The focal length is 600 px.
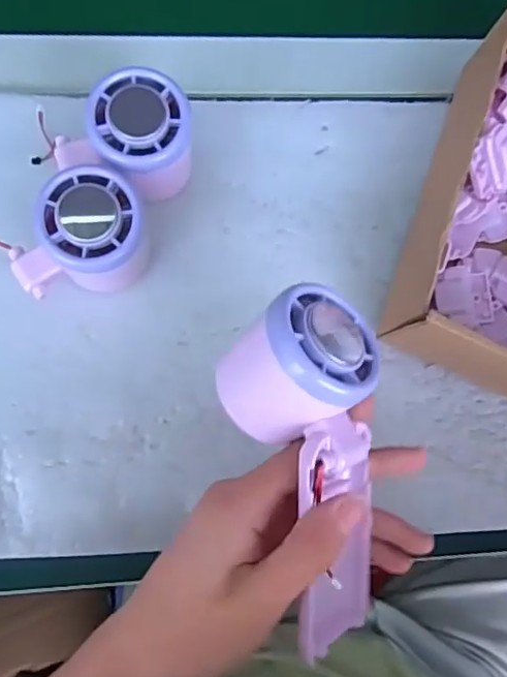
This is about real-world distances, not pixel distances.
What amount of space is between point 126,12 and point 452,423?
0.704 m

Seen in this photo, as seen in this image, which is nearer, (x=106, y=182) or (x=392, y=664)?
(x=106, y=182)

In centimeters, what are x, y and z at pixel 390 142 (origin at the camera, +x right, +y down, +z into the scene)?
(8.8, -12.5, 38.7)

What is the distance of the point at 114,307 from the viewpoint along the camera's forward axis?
35.7 cm

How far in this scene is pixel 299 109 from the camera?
39.2 centimetres

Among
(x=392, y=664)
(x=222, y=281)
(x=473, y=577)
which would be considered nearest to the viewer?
(x=222, y=281)

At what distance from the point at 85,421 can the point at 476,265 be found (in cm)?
25.1

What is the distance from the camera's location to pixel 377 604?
509 mm

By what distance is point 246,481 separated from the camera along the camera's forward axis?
25.5 centimetres

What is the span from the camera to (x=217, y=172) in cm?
37.4

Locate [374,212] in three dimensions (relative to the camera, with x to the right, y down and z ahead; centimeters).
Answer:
(7.6, -7.9, 37.8)

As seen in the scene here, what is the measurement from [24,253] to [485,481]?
30.1 cm

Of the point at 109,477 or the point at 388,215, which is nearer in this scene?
the point at 109,477

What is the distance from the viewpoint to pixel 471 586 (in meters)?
0.537

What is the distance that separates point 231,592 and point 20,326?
20.1 centimetres

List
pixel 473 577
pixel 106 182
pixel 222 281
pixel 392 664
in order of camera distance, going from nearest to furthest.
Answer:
pixel 106 182 < pixel 222 281 < pixel 392 664 < pixel 473 577

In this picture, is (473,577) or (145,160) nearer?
(145,160)

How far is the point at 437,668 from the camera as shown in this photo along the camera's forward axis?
49.4 cm

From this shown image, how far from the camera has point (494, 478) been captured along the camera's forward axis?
36.3cm

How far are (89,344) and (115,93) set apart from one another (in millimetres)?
138

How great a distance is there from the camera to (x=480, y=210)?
36.1cm

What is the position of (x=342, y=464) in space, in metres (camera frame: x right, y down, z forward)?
(0.037, 0.052, 0.245)

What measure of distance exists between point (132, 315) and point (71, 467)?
9.5 centimetres
